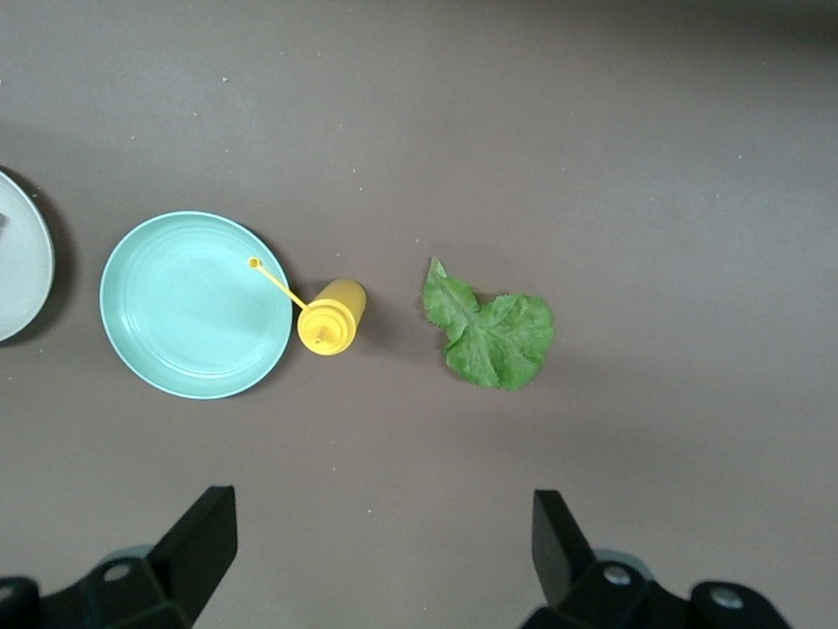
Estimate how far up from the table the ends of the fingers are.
The drop is 401mm.

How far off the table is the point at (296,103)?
Its height is 0mm.

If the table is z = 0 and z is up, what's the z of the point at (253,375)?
Its height is 22mm.

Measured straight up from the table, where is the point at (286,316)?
Its height is 17mm.

